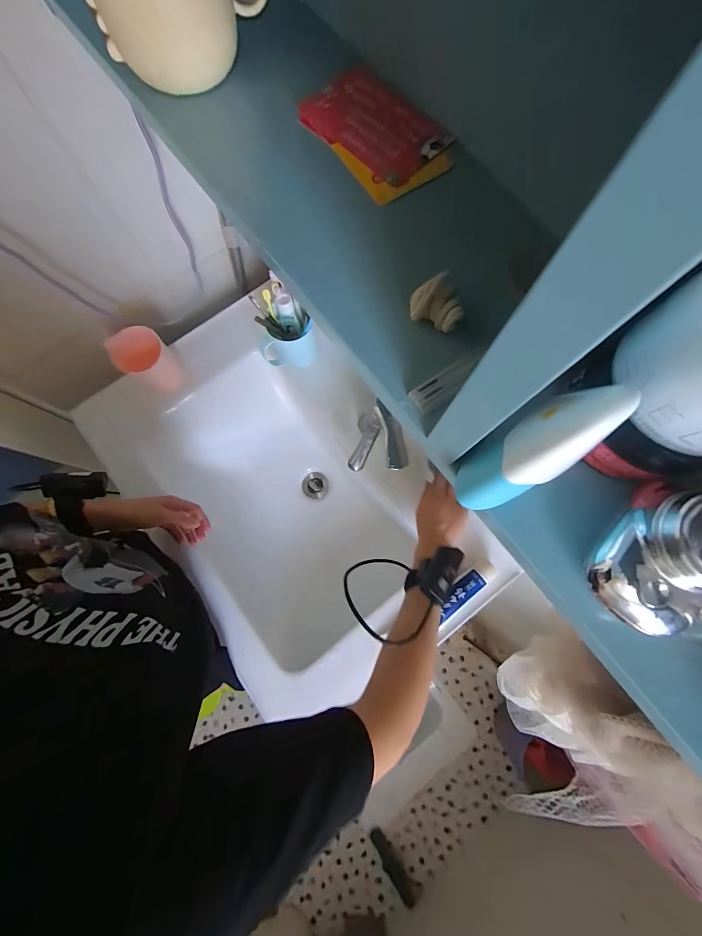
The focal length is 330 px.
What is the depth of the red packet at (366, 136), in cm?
21.2
